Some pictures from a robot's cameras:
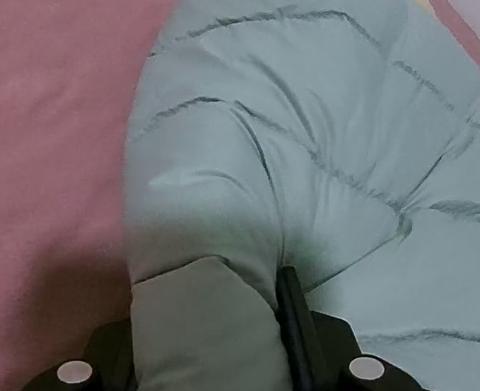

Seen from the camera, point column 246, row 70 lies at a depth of 5.9 in.
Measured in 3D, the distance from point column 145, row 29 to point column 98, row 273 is 4.3 in.
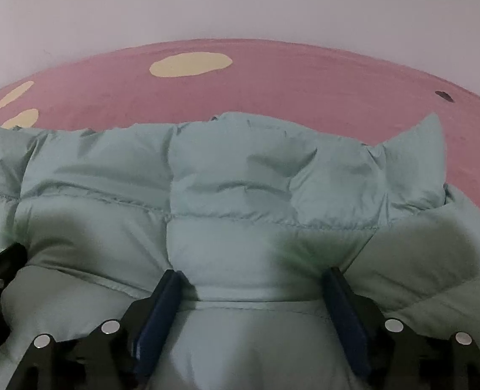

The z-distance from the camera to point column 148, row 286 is 4.1 in.
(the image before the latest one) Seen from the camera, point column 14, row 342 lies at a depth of 4.1 in.
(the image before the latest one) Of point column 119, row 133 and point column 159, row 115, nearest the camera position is point column 159, row 115.
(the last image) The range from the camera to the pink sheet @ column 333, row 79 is 10.9 in.
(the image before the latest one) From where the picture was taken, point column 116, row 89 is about 6.3 in away.
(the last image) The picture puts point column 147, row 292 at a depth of 4.0 in.
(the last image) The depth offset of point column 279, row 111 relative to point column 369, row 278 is 4.6 in.
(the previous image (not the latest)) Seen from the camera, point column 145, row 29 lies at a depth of 7.3 in.
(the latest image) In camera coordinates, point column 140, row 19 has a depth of 17.0 in.
